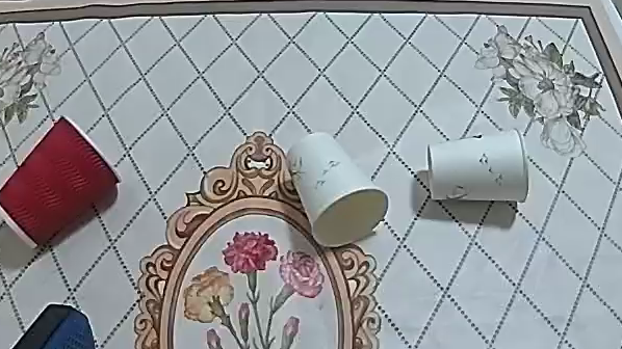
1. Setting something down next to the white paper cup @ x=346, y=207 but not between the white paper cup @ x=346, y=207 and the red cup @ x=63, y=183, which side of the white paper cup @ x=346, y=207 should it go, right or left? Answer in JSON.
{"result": "right"}
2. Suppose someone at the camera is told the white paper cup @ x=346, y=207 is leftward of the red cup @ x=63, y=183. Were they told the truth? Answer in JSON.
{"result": "no"}
